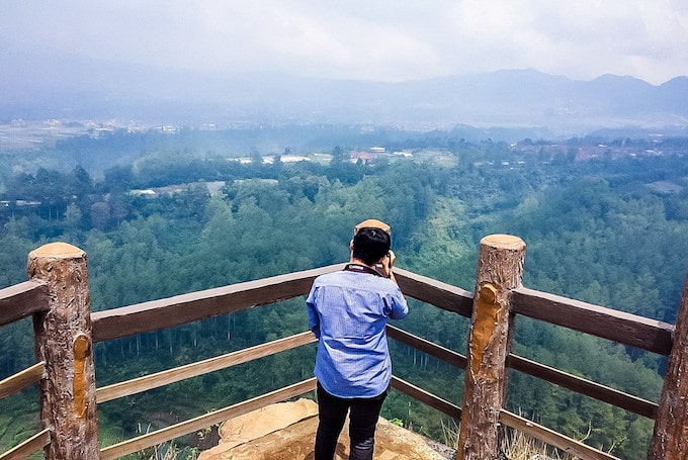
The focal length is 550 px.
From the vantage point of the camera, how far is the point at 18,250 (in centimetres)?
3228

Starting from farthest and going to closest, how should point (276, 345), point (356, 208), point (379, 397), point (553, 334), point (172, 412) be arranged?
point (356, 208) > point (553, 334) > point (172, 412) > point (276, 345) > point (379, 397)

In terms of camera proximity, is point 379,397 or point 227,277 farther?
point 227,277

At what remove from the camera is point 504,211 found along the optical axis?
51.9 m

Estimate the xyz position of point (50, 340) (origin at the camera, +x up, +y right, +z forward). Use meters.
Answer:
(-0.36, -0.96, 1.80)

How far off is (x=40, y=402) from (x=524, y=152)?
69.3 meters

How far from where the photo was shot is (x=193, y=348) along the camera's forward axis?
2412 cm

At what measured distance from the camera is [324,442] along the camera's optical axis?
2.03 metres

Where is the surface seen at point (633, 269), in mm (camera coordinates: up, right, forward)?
(-2518, 18494, 35094)

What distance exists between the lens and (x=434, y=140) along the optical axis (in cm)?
7681

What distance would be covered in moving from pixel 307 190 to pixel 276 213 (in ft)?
19.1

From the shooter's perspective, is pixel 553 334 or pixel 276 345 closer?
pixel 276 345

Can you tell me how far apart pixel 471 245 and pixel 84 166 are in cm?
3860

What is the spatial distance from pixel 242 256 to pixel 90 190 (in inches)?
731

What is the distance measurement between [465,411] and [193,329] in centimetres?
2399

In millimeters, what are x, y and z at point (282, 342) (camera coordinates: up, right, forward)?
(-510, -278, 2500)

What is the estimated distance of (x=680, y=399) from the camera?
1841 mm

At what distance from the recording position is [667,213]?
42938 millimetres

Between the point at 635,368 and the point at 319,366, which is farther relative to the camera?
the point at 635,368

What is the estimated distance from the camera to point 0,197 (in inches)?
1560

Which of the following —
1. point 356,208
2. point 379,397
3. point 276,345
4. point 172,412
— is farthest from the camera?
point 356,208

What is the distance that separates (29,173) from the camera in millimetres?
44125

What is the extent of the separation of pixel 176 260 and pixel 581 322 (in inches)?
1330
